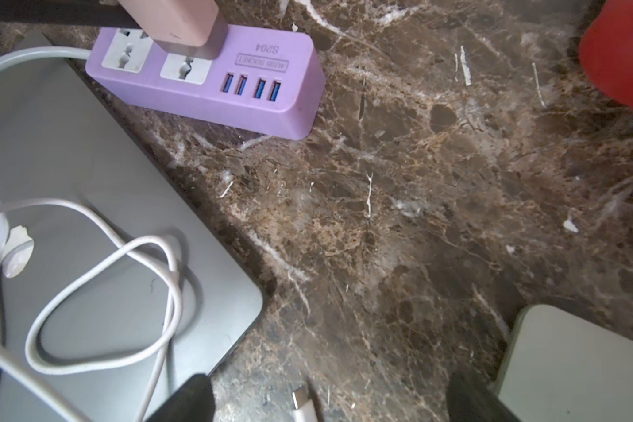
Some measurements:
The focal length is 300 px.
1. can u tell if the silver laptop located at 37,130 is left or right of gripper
Left
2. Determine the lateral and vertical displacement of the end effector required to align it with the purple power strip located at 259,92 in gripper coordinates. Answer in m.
0.043 m left, 0.072 m up
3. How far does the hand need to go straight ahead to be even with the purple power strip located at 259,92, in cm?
~12.2 cm
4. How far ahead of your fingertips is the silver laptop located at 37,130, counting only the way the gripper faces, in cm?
~16.1 cm
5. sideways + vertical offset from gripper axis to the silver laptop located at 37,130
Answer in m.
0.221 m left, 0.043 m up
